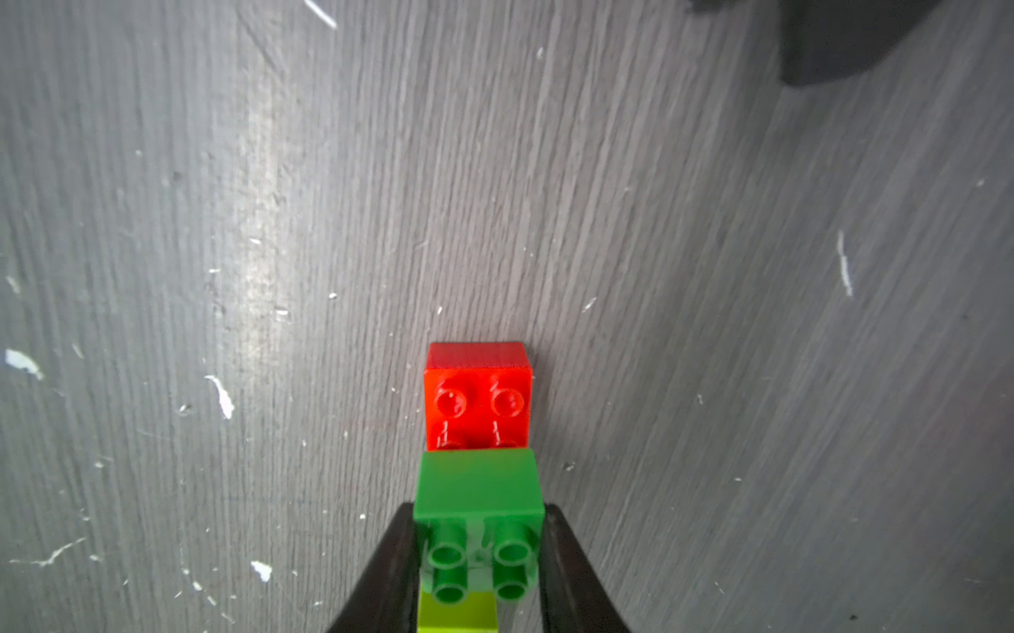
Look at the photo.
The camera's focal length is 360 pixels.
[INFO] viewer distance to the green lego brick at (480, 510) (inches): 3
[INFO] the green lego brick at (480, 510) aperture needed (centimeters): 3
